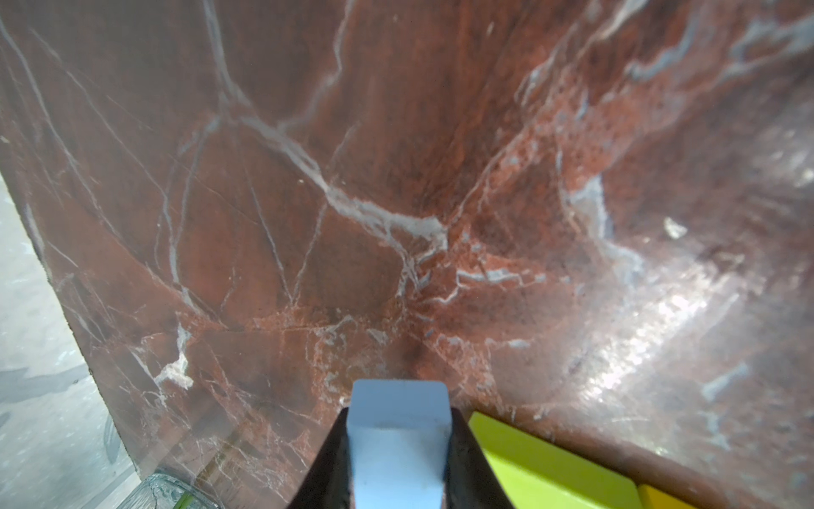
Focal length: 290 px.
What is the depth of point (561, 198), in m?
0.074
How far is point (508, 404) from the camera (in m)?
0.109
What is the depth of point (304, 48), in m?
0.078
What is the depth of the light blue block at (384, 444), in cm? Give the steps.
Real size: about 2.7 cm
Edge pixels: (349, 444), (448, 444)
Size in pixels = 448 - 349 = 99 px
Depth = focal length * real size / size in pixels = 290 * 2.7 / 99 = 7.9 cm
